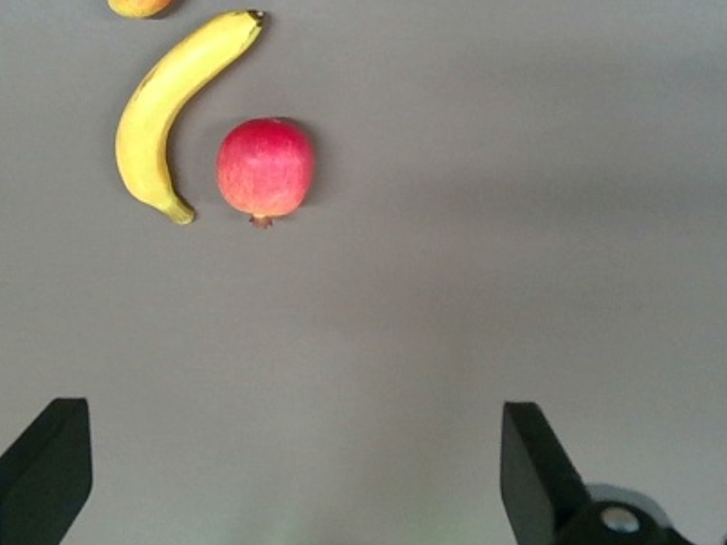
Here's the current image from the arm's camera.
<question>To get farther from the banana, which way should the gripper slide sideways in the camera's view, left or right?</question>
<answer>right</answer>
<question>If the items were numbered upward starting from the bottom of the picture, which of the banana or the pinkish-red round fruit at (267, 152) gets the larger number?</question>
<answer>the banana</answer>
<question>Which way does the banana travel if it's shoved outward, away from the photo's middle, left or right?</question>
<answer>left</answer>
